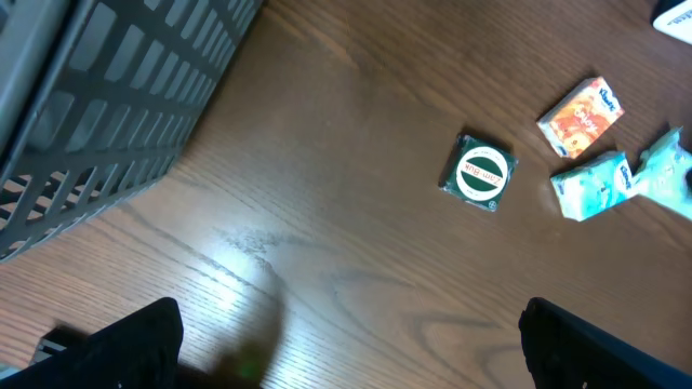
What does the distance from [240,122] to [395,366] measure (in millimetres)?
326

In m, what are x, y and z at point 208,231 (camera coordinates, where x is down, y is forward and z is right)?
(0.039, 0.372, -0.149)

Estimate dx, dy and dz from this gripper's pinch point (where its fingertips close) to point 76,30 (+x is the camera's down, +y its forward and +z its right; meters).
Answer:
(-0.089, 0.021, -0.091)

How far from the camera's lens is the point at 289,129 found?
36.6cm

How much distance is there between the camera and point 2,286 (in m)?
0.362

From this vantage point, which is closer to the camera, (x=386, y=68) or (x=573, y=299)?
(x=386, y=68)

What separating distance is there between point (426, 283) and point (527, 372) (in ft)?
0.578

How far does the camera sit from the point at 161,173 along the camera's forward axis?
1.083ft

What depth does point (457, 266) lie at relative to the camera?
40.1cm

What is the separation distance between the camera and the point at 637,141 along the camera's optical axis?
15.77 inches

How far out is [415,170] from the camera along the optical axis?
383 millimetres

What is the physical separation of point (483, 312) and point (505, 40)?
307mm

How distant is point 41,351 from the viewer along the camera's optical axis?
0.358 meters

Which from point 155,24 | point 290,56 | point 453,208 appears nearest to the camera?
point 155,24

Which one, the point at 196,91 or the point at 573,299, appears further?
the point at 573,299

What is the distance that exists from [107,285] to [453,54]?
17.43 inches

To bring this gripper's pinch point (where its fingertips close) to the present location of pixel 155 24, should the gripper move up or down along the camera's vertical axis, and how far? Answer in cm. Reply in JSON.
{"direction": "up", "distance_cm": 11.7}

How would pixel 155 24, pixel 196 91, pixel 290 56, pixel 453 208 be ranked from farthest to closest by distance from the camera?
1. pixel 453 208
2. pixel 290 56
3. pixel 196 91
4. pixel 155 24

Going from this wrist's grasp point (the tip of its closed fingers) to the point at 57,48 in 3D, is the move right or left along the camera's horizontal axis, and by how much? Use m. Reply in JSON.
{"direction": "left", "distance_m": 0.096}

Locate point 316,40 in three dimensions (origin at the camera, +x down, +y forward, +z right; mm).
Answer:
(-158, 357, -33)

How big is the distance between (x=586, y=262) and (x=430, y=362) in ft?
0.724

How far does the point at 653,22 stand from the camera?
0.381 meters

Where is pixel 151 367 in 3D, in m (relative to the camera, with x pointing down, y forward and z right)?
(0.041, 0.083, -0.047)

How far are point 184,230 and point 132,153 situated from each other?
155mm

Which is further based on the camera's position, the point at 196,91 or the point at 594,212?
the point at 594,212

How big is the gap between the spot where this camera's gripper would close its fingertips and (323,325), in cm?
32.3

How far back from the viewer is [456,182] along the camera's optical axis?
1.193 ft
